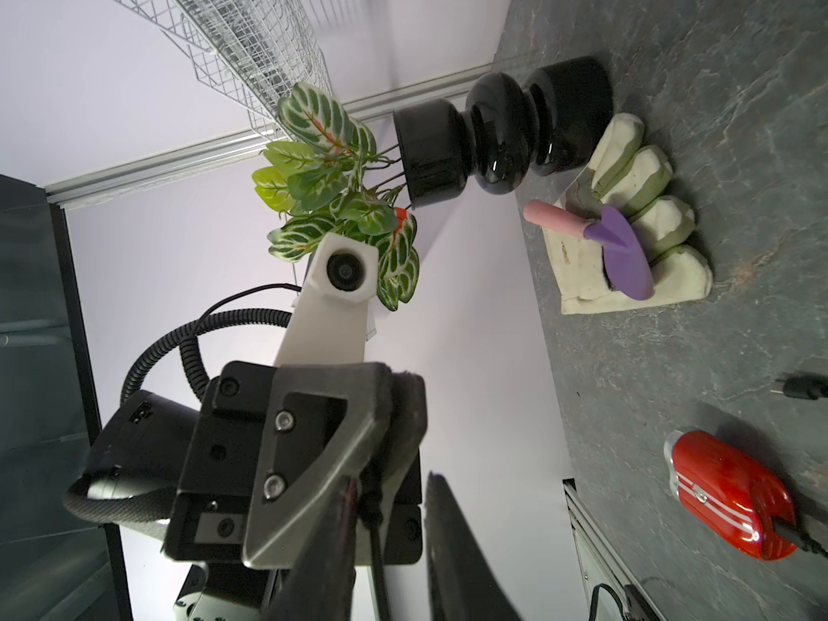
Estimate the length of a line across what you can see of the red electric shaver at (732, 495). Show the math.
Actual size ≈ 5.1 cm
Edge pixels: (708, 526), (760, 462)
Size in the image = √((760 - 708)² + (526 - 462)²) = 82 px
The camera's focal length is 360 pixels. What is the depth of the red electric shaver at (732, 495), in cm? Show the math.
Depth = focal length × actual size / size in the image = 360 × 5.1 / 82 = 22.4 cm
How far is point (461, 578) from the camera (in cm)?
6.1
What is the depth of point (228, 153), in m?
0.72
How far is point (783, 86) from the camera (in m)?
0.17
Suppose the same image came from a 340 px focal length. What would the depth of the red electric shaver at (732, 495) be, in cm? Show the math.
Depth = focal length × actual size / size in the image = 340 × 5.1 / 82 = 21.1 cm
